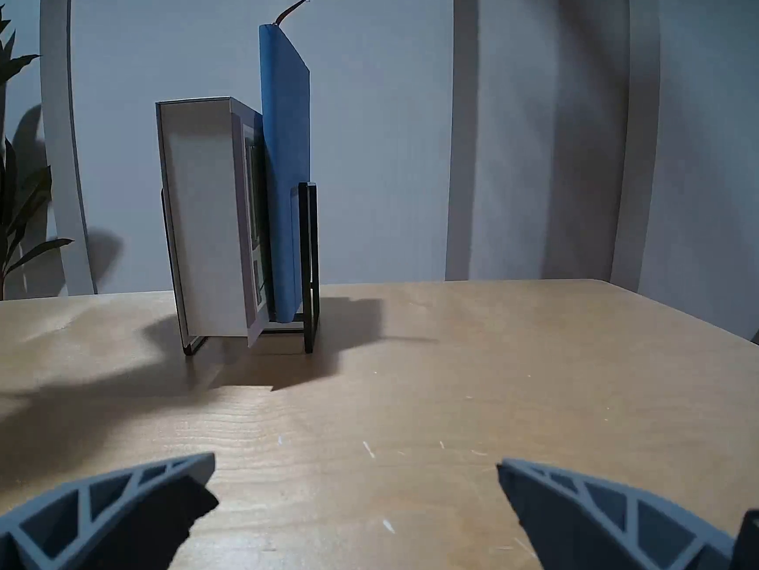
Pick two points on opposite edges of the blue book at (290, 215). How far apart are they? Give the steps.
True size: about 21.0 cm
Edge pixels: (282, 32), (295, 316)
Size in the image = sqrt((295 - 282)^2 + (316 - 32)^2) = 284 px
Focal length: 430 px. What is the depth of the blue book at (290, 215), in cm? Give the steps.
Depth = focal length * true size / size in the image = 430 * 21.0 / 284 = 31.8 cm
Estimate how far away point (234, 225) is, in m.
0.26
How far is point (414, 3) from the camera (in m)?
1.18
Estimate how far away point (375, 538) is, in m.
0.18
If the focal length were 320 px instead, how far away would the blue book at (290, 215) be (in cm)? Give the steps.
Depth = focal length * true size / size in the image = 320 * 21.0 / 284 = 23.7 cm
